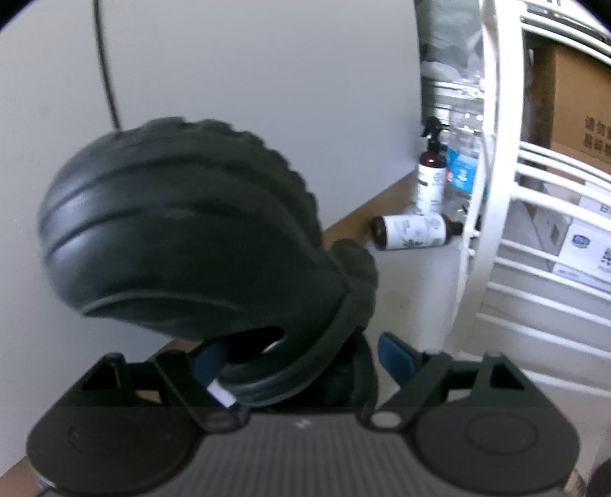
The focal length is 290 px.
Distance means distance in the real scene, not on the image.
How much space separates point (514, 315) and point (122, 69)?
1.767ft

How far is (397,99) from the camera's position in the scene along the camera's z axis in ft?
1.170

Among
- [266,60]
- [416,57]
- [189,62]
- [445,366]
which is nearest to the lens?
[445,366]

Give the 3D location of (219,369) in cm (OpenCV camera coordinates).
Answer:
(-3.7, 4.6, 12.0)

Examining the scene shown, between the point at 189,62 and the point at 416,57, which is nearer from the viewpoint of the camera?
the point at 189,62

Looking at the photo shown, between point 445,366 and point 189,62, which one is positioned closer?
point 445,366

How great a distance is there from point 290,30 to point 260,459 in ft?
0.982

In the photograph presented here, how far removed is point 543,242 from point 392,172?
0.384 m

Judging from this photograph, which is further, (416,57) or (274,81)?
(416,57)

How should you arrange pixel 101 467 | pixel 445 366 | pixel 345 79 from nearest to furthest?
pixel 101 467
pixel 445 366
pixel 345 79

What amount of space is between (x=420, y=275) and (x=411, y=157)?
0.211 meters

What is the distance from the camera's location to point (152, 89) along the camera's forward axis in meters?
0.147

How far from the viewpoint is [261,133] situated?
0.230 metres

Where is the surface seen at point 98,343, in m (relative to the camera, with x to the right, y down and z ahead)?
(-0.169, 0.062, 0.186)

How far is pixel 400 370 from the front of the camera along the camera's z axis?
113 millimetres

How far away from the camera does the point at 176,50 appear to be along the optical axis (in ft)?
0.467

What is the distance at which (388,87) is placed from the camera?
330 mm

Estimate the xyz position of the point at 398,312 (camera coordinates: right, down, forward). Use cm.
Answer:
(14.5, 6.5, 39.9)

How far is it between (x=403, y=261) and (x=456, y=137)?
272 mm

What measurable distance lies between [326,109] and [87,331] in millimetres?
313

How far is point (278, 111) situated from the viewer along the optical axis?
0.759 feet

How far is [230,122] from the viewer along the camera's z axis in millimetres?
204

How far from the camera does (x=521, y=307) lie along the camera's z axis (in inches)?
13.75
